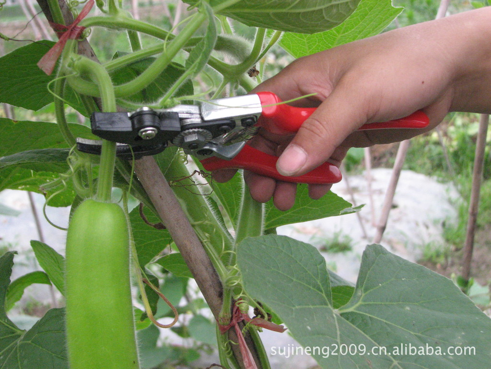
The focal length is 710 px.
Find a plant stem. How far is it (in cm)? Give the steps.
Pixel: (106, 107)
Endpoints: (95, 62), (110, 200)
Apparent span = sqrt((110 - 95)**2 + (200 - 62)**2) = 139 px
True span ~ 7.3 cm
Depth = focal length * true span / apparent span = 710 * 7.3 / 139 = 37.3 cm
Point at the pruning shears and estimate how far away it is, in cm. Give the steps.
Pixel: (219, 134)
Endpoints: (77, 139), (426, 126)
Apparent span = sqrt((426 - 77)**2 + (139 - 126)**2) = 349 px
True span ~ 21.4 cm
Depth = focal length * true span / apparent span = 710 * 21.4 / 349 = 43.5 cm
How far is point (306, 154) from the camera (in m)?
0.456
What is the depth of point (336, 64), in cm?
48.1
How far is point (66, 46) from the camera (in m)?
0.389
